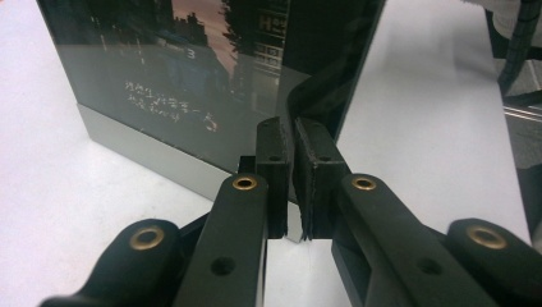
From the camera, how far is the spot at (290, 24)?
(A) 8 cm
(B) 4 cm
A
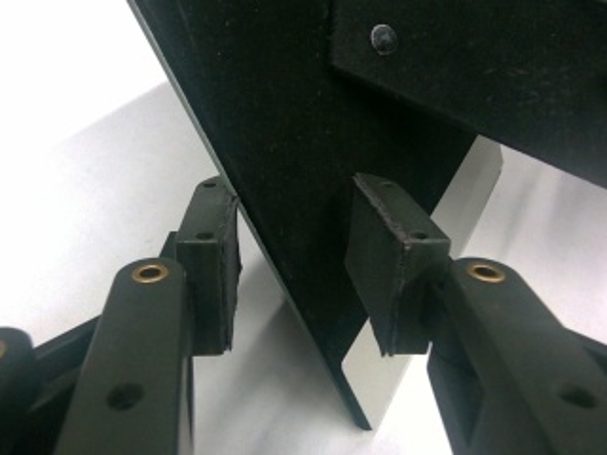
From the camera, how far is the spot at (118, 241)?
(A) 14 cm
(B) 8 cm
A
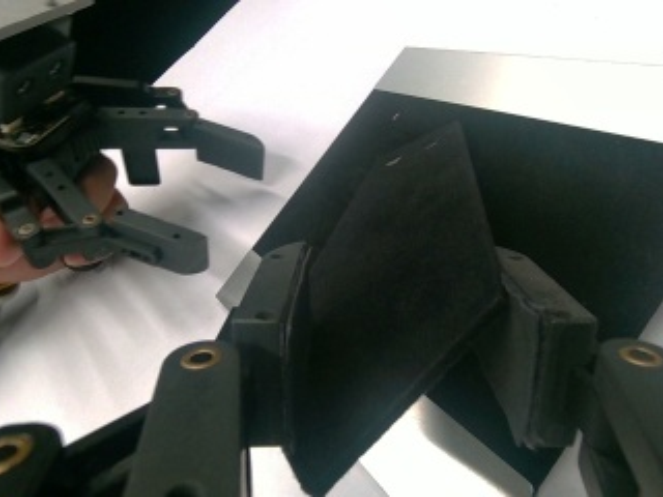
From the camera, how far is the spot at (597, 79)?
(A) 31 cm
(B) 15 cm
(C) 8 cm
B
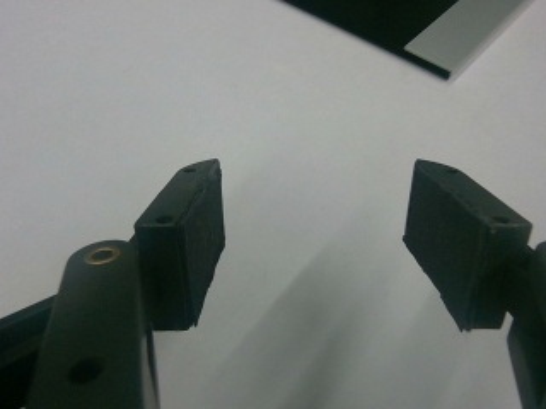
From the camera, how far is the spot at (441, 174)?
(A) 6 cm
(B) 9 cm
B
